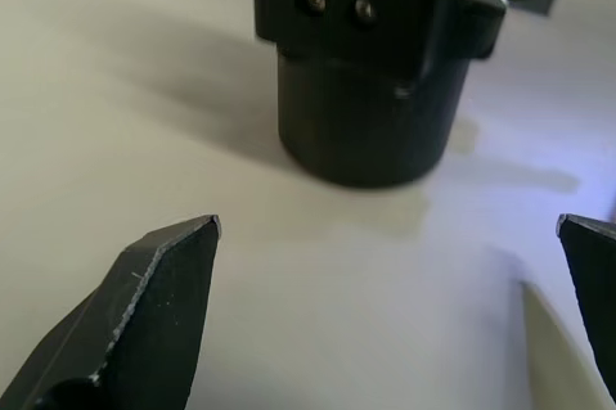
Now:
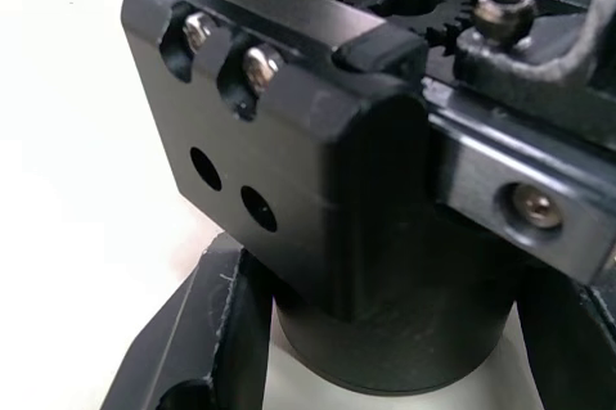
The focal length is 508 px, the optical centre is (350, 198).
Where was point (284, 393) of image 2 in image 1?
[303, 205]
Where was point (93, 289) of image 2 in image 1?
[151, 140]
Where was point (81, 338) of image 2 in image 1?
[149, 168]
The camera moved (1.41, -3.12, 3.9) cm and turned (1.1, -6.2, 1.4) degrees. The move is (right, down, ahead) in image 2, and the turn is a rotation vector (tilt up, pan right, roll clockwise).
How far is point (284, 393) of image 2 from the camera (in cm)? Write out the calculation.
Same point in image 1: (303, 205)
Lens distortion: small
With the camera's turn undone = (303, 205) rotated by (-1.1, 6.2, -1.4) degrees = (358, 215)
Shift in y = 215 - 393 = -178 px
Pixels from centre = 215 - 198 = 17 px
Depth = (focal length * move down - pixels from centre * move ahead) / shift = (508 * (-3.12) - 17 * 3.9) / (-178) = (-1584.96 - 66.3) / (-178) = -1651.26 / (-178) = 9.3 cm
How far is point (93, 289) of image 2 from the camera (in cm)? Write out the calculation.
Same point in image 1: (151, 140)
Lens distortion: small
With the camera's turn undone = (151, 140) rotated by (-1.1, 6.2, -1.4) degrees = (211, 156)
Shift in y = 156 - 289 = -133 px
Pixels from centre = 156 - 198 = -42 px
Depth = (focal length * move down - pixels from centre * move ahead) / shift = (508 * (-3.12) - (-42) * 3.9) / (-133) = (-1584.96 - (-163.8)) / (-133) = -1421.16 / (-133) = 10.7 cm
